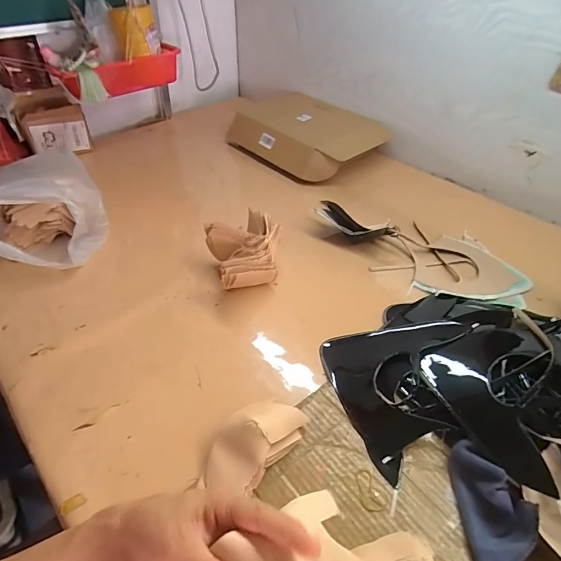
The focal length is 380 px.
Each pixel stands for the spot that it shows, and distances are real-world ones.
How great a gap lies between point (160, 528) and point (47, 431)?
30.0 centimetres

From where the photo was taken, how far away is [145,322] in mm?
615

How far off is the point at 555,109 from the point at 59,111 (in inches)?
45.37

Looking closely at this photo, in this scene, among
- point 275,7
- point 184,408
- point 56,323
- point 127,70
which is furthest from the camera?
point 275,7

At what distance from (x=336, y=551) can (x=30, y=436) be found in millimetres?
406

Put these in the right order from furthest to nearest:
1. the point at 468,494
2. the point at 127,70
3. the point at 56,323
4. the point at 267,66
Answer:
1. the point at 267,66
2. the point at 127,70
3. the point at 56,323
4. the point at 468,494

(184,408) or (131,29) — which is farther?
(131,29)

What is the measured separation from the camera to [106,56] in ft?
3.231

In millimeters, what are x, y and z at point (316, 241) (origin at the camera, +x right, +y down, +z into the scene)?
(78, -86, 820)

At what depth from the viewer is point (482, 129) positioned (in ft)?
2.940

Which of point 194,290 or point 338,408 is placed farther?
point 194,290

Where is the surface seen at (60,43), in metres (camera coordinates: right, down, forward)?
(-0.581, -0.628, 0.994)

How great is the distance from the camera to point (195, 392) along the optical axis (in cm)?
52.3

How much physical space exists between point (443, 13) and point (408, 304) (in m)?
0.690

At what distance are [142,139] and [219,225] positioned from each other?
701 millimetres

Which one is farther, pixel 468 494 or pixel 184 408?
pixel 184 408

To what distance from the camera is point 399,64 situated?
98.5 centimetres

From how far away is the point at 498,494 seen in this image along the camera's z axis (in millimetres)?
395

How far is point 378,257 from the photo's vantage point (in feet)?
2.513

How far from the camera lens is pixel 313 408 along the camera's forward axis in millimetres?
508

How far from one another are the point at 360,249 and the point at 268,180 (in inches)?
15.31

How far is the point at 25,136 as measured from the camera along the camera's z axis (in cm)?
95.6

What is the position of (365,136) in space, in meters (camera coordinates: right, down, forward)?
(0.223, -0.378, 0.989)
